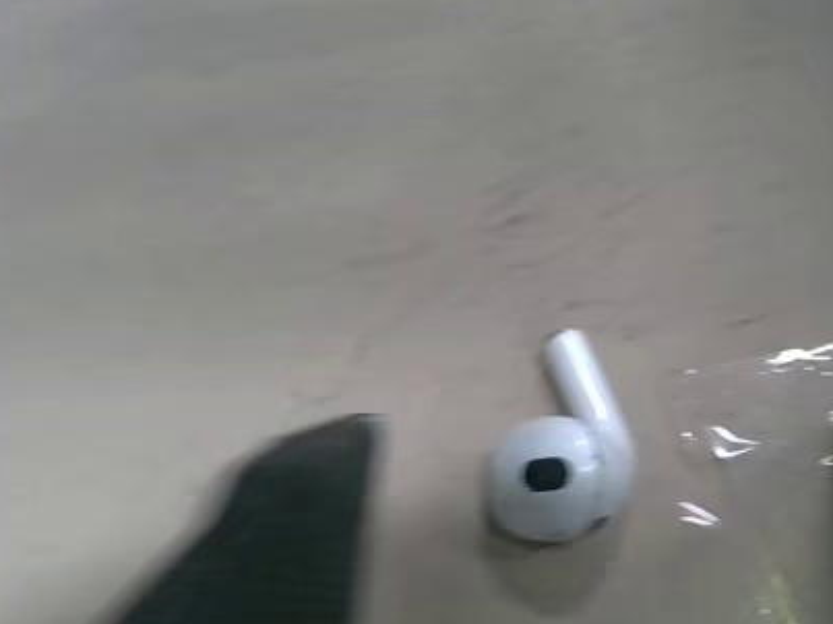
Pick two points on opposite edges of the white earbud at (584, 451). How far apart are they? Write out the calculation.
True span ≈ 1.5 cm
Endpoints: (525, 423), (633, 475)
Span in pixels = √((633 - 525)² + (475 - 423)²) = 120 px
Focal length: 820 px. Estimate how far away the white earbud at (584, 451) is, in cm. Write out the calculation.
Distance = focal length · true span / span in pixels = 820 · 1.5 / 120 = 10.2 cm
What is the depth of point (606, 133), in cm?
13.8
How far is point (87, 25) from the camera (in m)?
0.173
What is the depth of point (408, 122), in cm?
14.5
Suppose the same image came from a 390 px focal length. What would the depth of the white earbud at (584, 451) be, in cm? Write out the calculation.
Distance = focal length · true span / span in pixels = 390 · 1.5 / 120 = 4.9 cm
